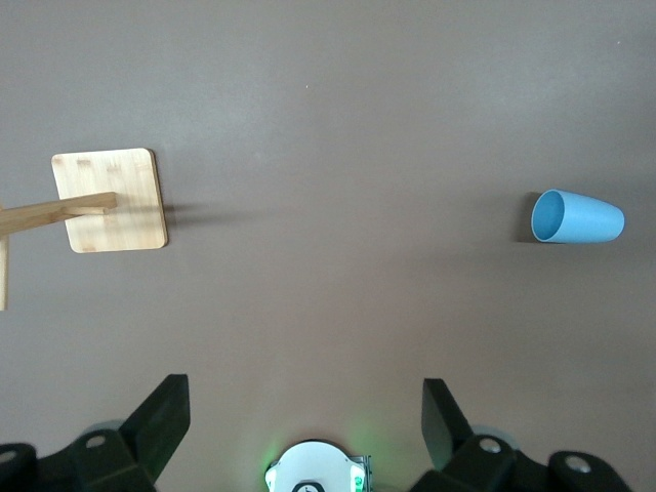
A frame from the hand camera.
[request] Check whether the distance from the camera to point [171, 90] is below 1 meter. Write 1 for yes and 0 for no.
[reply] 1
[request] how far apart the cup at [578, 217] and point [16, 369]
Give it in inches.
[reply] They're about 38.6 inches apart.
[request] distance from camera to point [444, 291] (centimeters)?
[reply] I'd say 66.8 centimeters.
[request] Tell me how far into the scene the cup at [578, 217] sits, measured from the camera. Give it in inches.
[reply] Roughly 22.2 inches from the viewpoint.
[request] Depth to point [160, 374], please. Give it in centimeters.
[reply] I'd say 71.9 centimeters.
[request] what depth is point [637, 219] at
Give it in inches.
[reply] About 24.9 inches from the camera.
